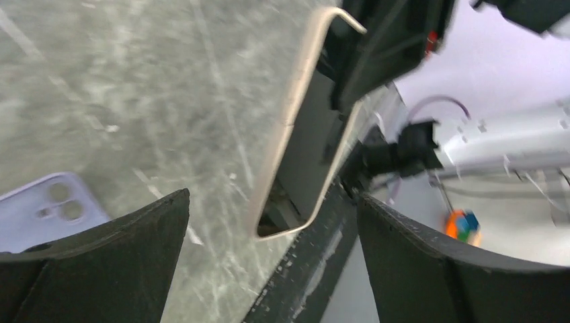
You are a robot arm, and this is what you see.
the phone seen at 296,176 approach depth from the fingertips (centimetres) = 3.3
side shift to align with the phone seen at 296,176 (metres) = right by 0.014
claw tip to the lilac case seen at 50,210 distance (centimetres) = 20.2
